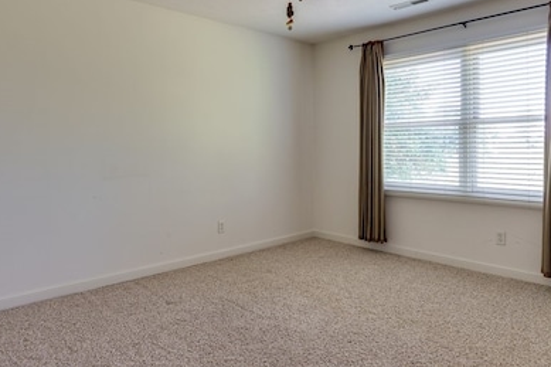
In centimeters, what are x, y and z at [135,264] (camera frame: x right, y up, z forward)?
(-126, -70, 359)

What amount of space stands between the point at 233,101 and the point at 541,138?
280 centimetres

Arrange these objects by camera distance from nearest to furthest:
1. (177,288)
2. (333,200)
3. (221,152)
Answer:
(177,288) < (221,152) < (333,200)

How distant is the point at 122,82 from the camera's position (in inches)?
133

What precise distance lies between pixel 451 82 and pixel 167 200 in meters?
2.98

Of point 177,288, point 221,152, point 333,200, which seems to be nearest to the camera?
point 177,288

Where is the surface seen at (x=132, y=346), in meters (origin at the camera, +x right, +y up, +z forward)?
(-0.84, -0.94, 2.40)

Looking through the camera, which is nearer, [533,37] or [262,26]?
[533,37]

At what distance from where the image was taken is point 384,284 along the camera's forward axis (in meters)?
3.61

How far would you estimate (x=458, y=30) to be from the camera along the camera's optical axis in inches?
155

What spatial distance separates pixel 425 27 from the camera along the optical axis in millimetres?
4144

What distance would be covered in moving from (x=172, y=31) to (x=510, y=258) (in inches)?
145

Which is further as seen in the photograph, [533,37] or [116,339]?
[533,37]

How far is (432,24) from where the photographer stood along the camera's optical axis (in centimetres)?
410

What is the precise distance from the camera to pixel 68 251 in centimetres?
317

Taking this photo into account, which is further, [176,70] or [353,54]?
[353,54]

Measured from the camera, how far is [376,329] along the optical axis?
9.02 ft

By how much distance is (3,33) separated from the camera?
2695 mm

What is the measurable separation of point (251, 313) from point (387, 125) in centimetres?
265

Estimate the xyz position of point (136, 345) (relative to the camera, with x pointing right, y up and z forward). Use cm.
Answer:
(-82, -94, 242)

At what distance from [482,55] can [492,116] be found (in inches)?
22.6

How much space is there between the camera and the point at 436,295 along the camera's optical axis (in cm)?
338

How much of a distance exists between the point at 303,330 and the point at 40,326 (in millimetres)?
1701
